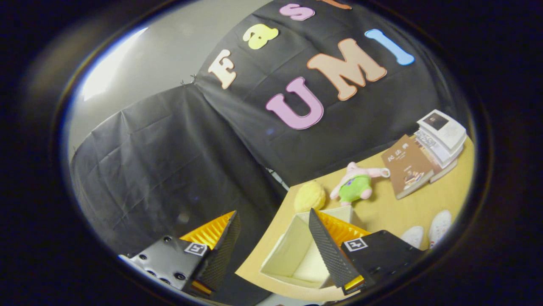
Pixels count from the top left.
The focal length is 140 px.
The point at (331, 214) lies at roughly 34.4 cm from the camera.
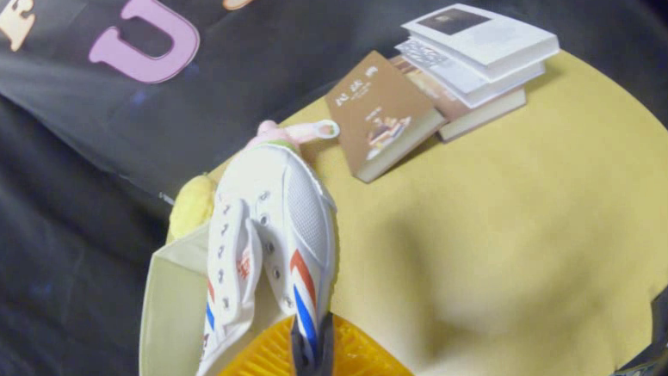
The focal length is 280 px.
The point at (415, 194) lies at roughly 40.3 cm from the camera.
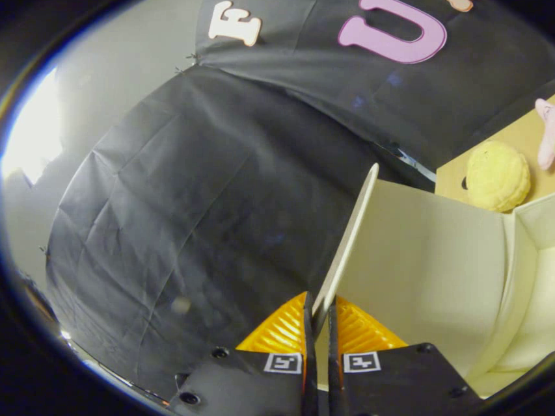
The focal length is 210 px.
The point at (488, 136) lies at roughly 42.0 cm from the camera.
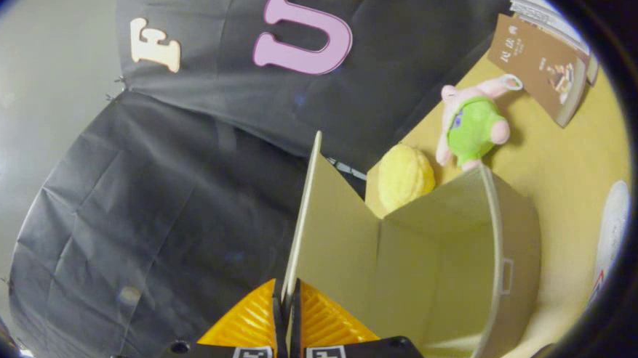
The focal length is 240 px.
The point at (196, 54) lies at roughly 76.3 cm from the camera.
